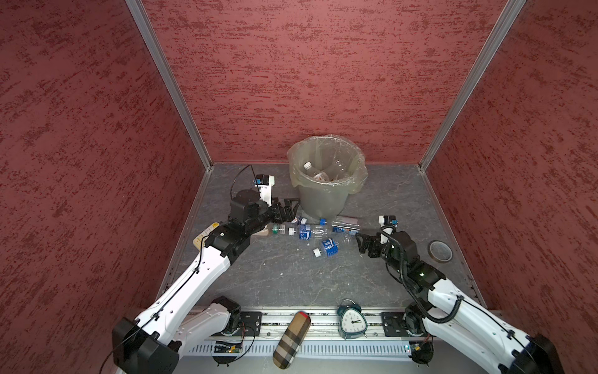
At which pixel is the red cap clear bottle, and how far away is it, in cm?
(337, 169), 96.5 cm
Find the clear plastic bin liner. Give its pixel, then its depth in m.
(325, 159), 1.014 m
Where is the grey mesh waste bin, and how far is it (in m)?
(325, 170), 1.030 m
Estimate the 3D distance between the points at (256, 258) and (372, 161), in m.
0.801
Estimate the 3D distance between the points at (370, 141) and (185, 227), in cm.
98.6
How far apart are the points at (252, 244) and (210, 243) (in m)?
0.446
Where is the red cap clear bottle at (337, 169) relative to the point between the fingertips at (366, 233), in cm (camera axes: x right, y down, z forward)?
-8.9, -24.7, 13.0
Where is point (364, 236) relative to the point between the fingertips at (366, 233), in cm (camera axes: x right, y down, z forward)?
-3.2, -1.3, -9.6
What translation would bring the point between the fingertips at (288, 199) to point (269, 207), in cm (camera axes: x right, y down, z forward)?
-4.6, 1.6, -9.6
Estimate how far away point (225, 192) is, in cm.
112.3
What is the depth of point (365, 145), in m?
1.166
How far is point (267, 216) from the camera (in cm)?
63.5
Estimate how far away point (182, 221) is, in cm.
104.4
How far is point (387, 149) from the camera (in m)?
1.189
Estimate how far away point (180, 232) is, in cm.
103.1
